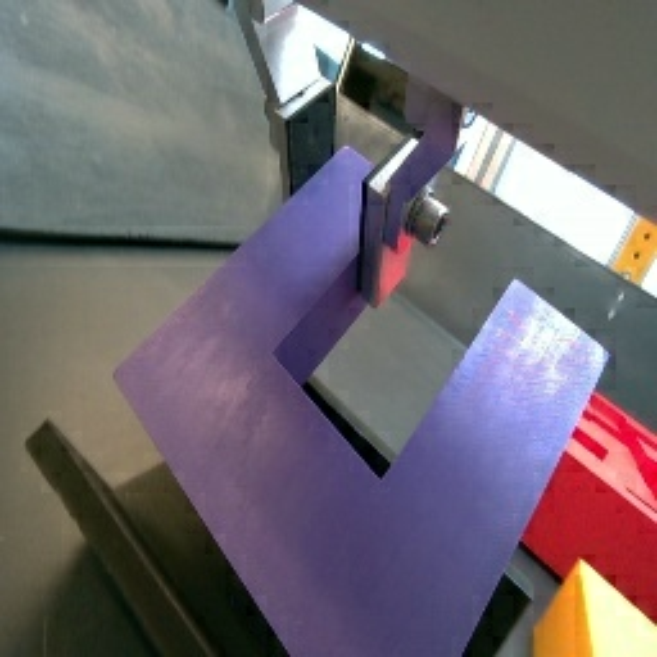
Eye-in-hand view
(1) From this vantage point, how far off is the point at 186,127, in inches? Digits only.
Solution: 13.7
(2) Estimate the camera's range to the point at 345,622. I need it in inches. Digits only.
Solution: 4.9
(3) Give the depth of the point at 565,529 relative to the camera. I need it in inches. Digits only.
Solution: 9.0
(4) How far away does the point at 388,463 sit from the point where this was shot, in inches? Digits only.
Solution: 5.5
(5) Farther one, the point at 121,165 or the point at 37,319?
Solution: point at 121,165
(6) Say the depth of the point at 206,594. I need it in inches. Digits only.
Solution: 4.9
